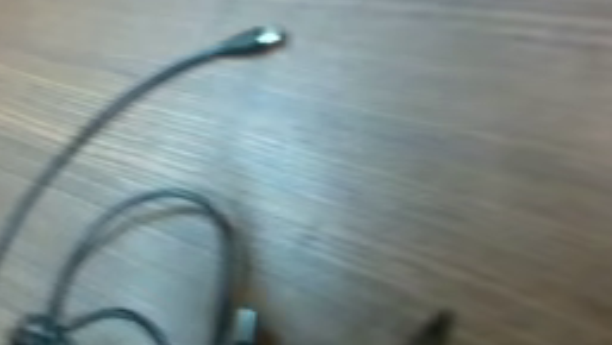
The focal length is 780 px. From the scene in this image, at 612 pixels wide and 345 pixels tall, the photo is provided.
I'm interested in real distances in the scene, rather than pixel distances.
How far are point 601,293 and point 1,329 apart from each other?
25.6 centimetres

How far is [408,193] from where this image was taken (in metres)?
0.295

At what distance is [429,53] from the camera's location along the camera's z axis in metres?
0.318

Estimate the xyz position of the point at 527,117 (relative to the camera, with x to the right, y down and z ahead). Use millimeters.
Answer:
(72, -18, 290)

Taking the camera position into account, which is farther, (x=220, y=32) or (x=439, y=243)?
(x=220, y=32)

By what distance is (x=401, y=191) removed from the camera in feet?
0.975

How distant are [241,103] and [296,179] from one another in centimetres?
5.2

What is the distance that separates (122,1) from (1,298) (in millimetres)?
173

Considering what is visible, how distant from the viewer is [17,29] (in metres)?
0.451

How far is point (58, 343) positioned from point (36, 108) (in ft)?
0.473

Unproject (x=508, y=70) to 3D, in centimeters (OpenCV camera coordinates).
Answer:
(6.8, -3.5, 30.1)

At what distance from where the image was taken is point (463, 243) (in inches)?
10.96

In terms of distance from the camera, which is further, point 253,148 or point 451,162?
point 253,148

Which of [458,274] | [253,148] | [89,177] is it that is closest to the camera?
[458,274]

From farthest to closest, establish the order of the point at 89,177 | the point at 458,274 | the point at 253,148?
the point at 89,177 > the point at 253,148 > the point at 458,274

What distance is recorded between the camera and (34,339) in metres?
0.340

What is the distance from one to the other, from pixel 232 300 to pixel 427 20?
0.437 ft

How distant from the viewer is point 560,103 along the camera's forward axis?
0.287m

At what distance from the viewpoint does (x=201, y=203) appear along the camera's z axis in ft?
1.093

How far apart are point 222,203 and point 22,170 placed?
13.4 centimetres

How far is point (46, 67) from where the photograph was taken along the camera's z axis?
1.388 ft

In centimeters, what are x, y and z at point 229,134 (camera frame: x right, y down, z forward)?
(-3.4, -1.7, 34.4)

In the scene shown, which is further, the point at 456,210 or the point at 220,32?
the point at 220,32
